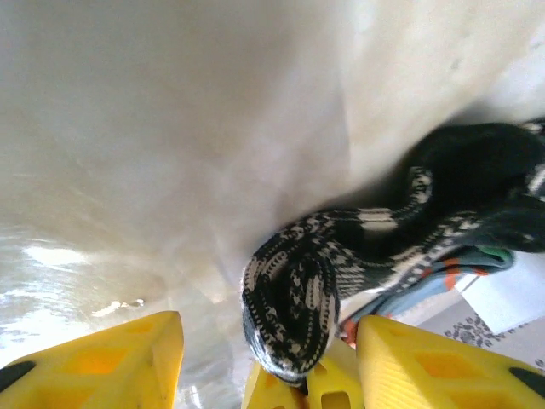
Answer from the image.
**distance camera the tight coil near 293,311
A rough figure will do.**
94 millimeters or so.

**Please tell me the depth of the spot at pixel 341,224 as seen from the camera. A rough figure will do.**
It's roughly 103 millimeters from the lens.

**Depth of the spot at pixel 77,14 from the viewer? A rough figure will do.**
Depth: 40 millimeters.

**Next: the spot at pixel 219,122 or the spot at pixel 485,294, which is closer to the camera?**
The spot at pixel 219,122, it seems.

